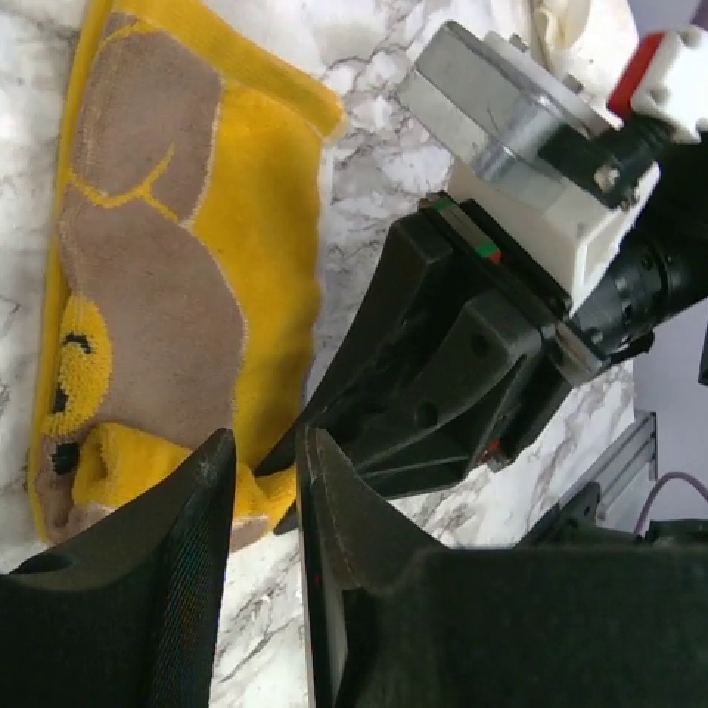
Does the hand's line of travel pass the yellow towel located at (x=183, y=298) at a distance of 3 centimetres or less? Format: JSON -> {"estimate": false}
